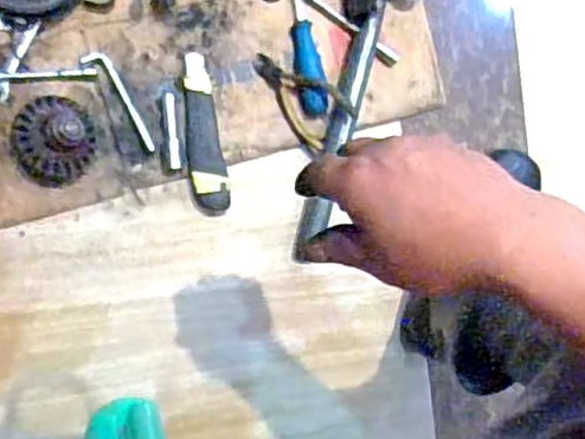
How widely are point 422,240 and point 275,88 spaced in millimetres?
448

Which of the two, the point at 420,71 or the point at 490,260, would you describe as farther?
the point at 420,71

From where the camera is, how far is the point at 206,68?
0.735 metres

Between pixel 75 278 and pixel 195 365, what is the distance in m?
0.157

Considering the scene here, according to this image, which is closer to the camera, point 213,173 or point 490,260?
point 490,260

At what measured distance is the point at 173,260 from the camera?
745mm

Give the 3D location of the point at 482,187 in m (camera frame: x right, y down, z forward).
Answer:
(0.088, -0.015, 0.332)

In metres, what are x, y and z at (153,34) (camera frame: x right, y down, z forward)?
(-0.143, -0.189, 0.726)

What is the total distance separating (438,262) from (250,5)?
0.494 meters

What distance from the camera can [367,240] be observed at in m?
0.355

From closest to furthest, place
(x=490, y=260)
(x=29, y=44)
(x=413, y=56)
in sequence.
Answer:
(x=490, y=260) → (x=29, y=44) → (x=413, y=56)

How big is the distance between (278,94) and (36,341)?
35.7 cm

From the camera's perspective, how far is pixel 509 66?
0.801m

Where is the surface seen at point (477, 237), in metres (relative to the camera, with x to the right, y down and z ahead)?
(0.083, 0.008, 0.320)

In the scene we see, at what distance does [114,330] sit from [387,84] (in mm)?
391

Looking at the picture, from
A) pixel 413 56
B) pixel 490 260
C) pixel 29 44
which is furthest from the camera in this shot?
pixel 413 56

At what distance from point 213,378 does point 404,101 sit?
1.197ft

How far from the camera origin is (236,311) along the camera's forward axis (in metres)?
0.764

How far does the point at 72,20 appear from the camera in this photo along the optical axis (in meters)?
0.708

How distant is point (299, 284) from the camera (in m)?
0.768

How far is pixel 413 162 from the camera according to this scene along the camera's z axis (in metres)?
0.344

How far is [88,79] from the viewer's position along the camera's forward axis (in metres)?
0.709
